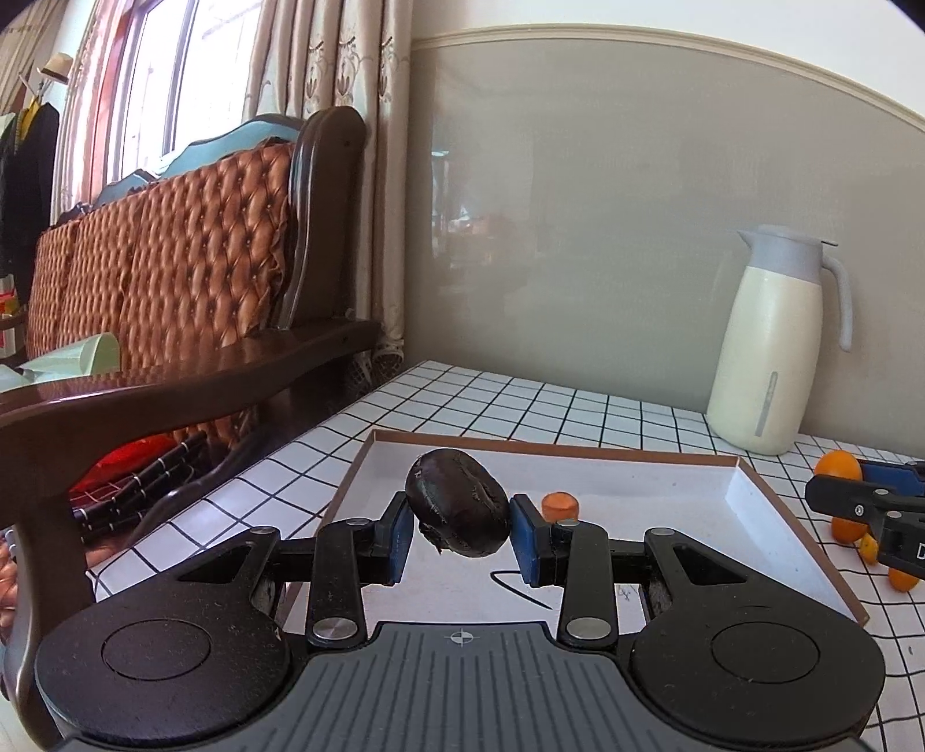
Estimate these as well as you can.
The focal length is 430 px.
### If the camera turned away from the shallow brown-rimmed white box @ (752, 521) by mistake, from which edge of the view would the shallow brown-rimmed white box @ (752, 521) leave, left or right?
Right

### One statement says the shallow brown-rimmed white box @ (752, 521) is right of the image centre; another says it is left. Which should be rejected, the first or the second?
The second

